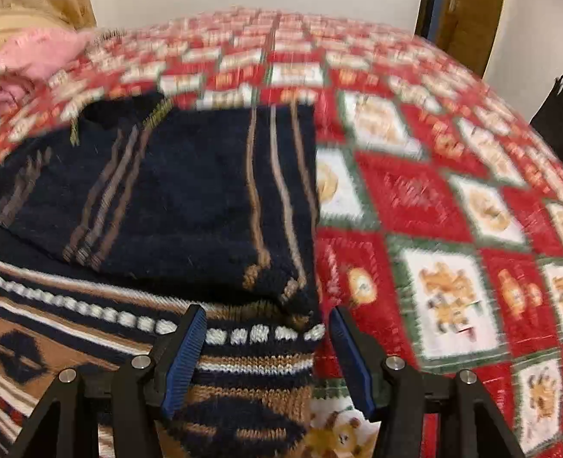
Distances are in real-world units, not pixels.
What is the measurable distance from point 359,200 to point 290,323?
11.5 cm

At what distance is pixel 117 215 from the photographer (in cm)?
16.6

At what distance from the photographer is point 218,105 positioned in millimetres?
289

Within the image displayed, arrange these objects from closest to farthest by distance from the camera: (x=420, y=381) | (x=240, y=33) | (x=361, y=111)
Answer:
(x=420, y=381), (x=361, y=111), (x=240, y=33)

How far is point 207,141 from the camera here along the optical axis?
0.675ft

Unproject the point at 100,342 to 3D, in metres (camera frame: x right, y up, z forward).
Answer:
(-0.103, -0.064, 0.115)

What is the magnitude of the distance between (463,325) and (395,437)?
131mm

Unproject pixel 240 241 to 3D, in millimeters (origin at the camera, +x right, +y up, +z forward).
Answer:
(-20, -6, 131)

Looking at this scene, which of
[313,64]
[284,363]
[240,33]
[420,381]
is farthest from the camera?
[240,33]

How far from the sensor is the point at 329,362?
0.407 ft

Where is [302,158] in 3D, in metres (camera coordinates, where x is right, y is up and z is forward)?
(0.015, 0.049, 0.181)

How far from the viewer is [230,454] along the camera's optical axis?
8.5 cm

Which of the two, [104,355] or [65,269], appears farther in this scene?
[65,269]

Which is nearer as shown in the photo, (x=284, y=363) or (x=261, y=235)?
(x=284, y=363)

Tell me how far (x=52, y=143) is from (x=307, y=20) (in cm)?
99.6

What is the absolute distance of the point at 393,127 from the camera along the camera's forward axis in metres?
0.27

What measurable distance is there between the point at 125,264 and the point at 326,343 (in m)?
0.12

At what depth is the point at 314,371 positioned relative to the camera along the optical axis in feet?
0.40

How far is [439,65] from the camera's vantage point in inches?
20.50

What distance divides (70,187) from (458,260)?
1.117ft

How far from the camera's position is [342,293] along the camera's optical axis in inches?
5.81

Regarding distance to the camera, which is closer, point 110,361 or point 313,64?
point 110,361

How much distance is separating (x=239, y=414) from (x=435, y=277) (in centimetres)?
14.6
